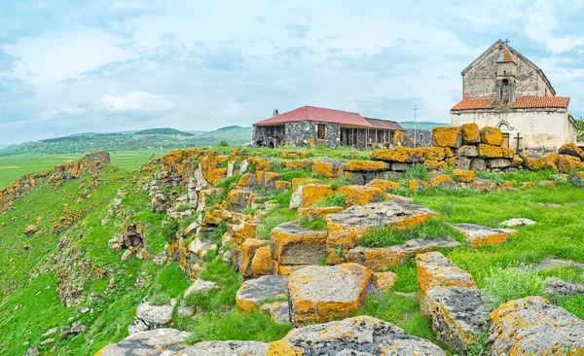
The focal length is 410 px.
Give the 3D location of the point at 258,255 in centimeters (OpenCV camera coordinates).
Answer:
(-77, 178, 934)

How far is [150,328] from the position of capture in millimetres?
10758

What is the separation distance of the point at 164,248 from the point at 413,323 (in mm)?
18938

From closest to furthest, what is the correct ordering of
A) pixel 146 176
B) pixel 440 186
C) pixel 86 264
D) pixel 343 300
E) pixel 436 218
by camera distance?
pixel 343 300 → pixel 436 218 → pixel 440 186 → pixel 86 264 → pixel 146 176

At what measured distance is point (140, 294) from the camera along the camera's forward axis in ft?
60.8

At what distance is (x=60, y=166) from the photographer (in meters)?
46.6

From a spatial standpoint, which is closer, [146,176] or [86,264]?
[86,264]

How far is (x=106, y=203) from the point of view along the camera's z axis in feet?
114

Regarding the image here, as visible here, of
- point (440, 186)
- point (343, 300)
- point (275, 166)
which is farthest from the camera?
point (275, 166)

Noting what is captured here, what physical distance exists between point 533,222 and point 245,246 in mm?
6372

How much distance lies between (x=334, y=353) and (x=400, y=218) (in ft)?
14.8

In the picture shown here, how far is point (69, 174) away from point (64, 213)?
10.8 metres

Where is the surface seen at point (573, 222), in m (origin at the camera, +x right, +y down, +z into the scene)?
(5.87, 0.92, 8.46)

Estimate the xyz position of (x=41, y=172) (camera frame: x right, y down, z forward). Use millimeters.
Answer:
(-30769, -657, 49875)

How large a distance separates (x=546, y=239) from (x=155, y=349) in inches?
269

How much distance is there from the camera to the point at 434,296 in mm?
4852

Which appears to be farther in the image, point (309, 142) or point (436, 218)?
point (309, 142)

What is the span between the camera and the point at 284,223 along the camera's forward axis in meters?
9.75

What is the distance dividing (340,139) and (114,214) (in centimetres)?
2047

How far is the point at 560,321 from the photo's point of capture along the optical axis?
3498 mm

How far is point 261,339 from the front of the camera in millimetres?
5734

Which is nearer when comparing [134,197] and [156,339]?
[156,339]

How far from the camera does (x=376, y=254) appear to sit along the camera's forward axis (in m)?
7.17
